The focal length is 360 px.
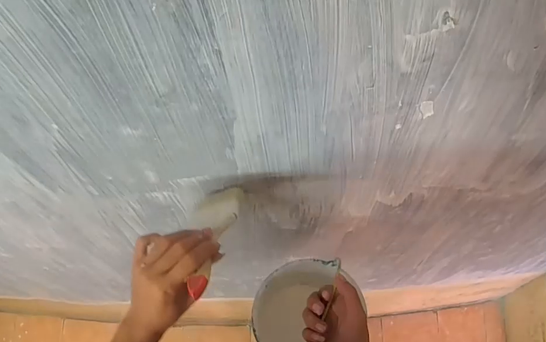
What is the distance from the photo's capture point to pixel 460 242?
80.9 cm

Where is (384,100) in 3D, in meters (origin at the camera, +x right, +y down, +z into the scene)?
(0.128, -0.079, 0.387)

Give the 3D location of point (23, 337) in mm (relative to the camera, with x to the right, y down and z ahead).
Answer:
(-1175, 809, 1302)

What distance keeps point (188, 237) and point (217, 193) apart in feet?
0.42

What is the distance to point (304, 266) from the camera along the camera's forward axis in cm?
55.0

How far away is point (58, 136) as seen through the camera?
0.37 meters

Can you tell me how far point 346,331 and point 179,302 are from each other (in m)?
0.19

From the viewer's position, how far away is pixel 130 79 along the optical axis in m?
0.33

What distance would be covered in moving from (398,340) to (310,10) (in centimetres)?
160.5

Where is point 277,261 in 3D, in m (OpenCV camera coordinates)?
(0.014, 0.197, 0.781)

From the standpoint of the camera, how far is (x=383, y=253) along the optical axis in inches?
32.27

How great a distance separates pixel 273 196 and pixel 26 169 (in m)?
0.36

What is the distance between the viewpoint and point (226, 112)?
38.5 centimetres

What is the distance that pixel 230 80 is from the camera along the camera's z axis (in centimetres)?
34.6

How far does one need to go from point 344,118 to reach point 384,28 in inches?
5.07

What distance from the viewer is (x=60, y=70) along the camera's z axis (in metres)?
0.29

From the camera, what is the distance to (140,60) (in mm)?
307

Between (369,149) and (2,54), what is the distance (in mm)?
434
